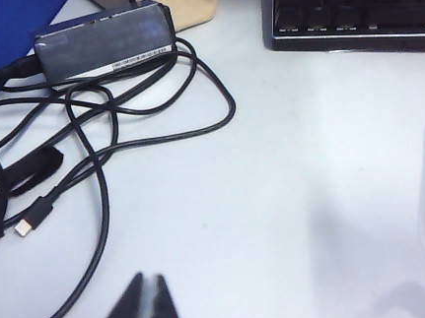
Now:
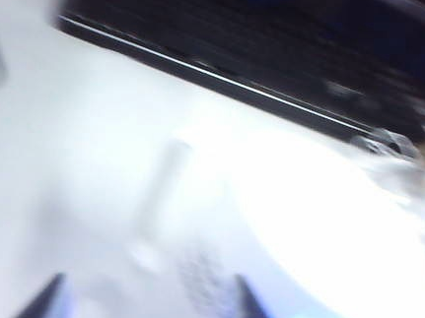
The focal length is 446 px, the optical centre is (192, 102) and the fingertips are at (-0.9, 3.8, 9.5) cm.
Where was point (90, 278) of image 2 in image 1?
[397, 288]
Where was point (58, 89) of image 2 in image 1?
[292, 105]
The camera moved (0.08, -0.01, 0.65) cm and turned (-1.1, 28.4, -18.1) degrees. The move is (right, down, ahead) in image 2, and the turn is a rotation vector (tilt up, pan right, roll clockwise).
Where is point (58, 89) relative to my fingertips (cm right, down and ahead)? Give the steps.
In image 1: (292, 105)
Lens distortion: small
Corrected for the turn = (292, 105) rotated by (1.1, -28.4, 18.1) degrees = (65, 92)
Parallax in x = 65 − 58 = 7 px, too small to triangulate
Depth by eye ≈ 33.6 cm
Right of the camera = (x − centre x) × depth / focal length = (58 − 192) × 33.6 / 446 = -10.1 cm
Down from the camera = (y − centre y) × depth / focal length = (89 − 102) × 33.6 / 446 = -1.0 cm
Offset = (right, down, depth) − fingertips = (-10.1, -1.0, 33.6) − (-0.9, 3.8, 9.5) = (-9.2, -4.8, 24.1) cm
Between the fingers? no
